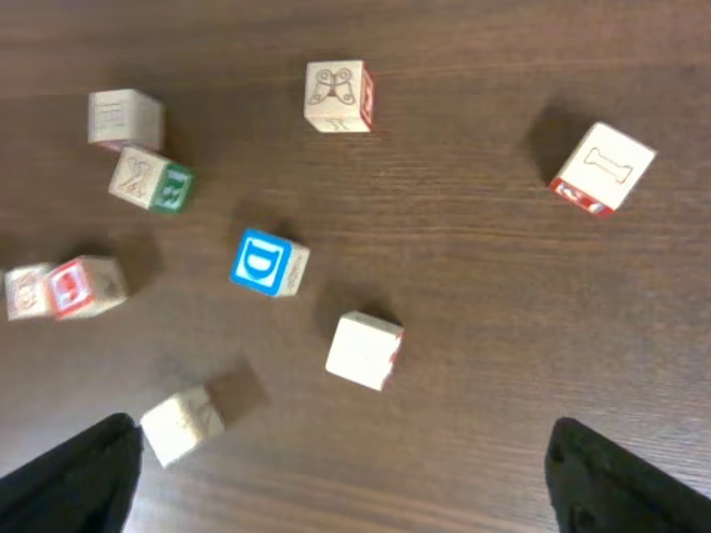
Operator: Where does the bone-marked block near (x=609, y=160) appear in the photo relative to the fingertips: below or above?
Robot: above
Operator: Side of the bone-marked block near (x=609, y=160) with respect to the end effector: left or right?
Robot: right
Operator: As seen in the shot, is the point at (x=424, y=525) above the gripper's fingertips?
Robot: no
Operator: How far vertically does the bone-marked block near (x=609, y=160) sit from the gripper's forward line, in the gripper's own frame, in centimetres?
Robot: up 2.4 centimetres
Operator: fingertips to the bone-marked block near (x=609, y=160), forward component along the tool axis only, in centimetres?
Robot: about 14.9 centimetres
